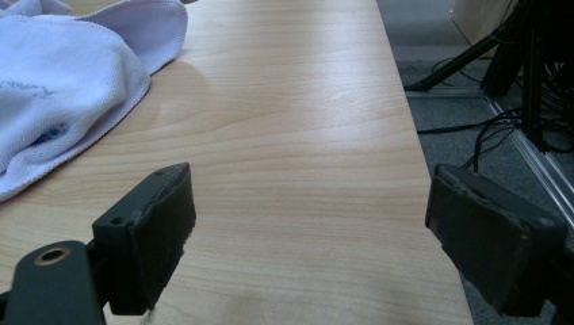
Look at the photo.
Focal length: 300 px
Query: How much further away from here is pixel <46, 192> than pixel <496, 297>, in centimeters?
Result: 9.7 centimetres
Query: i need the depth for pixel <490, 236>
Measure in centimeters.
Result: 6.9 centimetres
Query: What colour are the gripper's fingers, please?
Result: Black.
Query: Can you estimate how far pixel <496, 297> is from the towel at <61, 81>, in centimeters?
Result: 25.1 centimetres
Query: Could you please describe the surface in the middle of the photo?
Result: A light wood-grain tabletop.
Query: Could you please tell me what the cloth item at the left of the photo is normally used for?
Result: It is normally used for wiping or drying things.
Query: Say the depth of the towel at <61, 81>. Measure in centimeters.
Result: 19.5 centimetres
